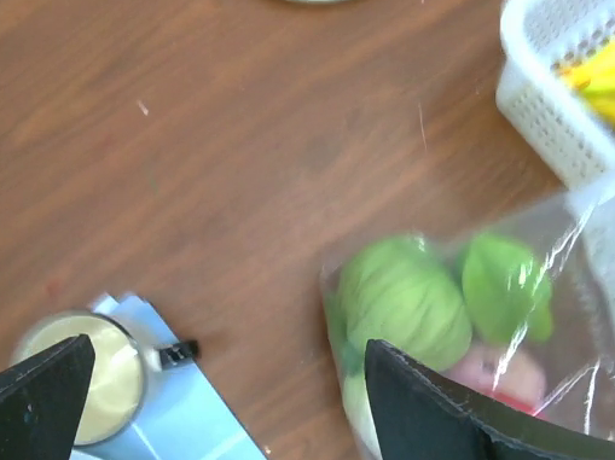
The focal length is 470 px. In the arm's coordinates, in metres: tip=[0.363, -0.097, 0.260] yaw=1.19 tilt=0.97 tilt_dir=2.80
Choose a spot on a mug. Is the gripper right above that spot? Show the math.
Mug: pixel (128, 368)
Where the gripper would land: (258, 337)
Error right in the image ~ -0.082 m
Error up in the image ~ -0.019 m
Image right, in the arm's axes = (cos(yaw), sin(yaw)) = (cos(1.19), sin(1.19)) = (0.372, 0.928)
Image up, in the arm's axes = (-sin(yaw), cos(yaw)) = (-0.928, 0.372)
Move = error right * image right + error up * image up = -0.082 * (0.372, 0.928) + (-0.019) * (-0.928, 0.372) = (-0.013, -0.083) m
New position = tip + move = (0.363, -0.097) + (-0.013, -0.083) = (0.350, -0.180) m
Distance to move = sqrt((-0.013)**2 + (-0.083)**2) = 0.084 m
Lined up (within 0.02 m)? 0.084 >= 0.02, so no
